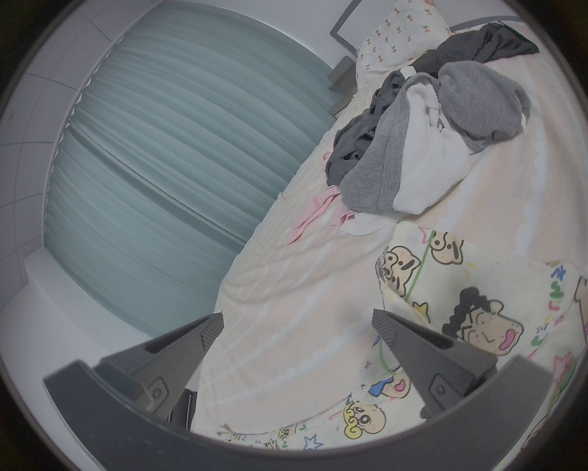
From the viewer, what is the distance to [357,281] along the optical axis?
0.592 ft

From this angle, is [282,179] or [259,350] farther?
[282,179]

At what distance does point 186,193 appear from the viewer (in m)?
1.039

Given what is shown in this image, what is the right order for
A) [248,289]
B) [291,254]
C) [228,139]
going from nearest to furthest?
[291,254]
[248,289]
[228,139]

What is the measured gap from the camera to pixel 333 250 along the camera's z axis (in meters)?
0.254

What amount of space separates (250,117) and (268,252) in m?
1.074

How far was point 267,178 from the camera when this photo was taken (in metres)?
1.170

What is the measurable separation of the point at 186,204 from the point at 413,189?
1338 mm

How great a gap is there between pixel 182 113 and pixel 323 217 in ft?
4.380

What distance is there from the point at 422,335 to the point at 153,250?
64.10 inches

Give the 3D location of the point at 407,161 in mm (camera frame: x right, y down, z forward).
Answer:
(121, -78, 137)

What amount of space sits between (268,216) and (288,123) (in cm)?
79.2

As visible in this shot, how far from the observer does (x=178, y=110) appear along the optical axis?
2.677 feet

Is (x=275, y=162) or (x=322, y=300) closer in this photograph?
(x=322, y=300)

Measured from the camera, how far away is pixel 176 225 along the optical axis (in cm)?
109.1

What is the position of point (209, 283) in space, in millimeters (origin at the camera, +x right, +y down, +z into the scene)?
(-771, 432, 1312)

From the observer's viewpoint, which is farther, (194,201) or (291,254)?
(194,201)

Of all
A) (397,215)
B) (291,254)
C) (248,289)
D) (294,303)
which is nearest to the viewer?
(397,215)

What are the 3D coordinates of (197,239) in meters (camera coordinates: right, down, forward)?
(-0.786, 0.028, 1.172)

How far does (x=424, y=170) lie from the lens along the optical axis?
0.128m

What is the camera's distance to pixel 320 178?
49.6 cm

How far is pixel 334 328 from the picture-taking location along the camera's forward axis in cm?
17.0

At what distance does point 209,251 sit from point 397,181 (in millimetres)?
1370
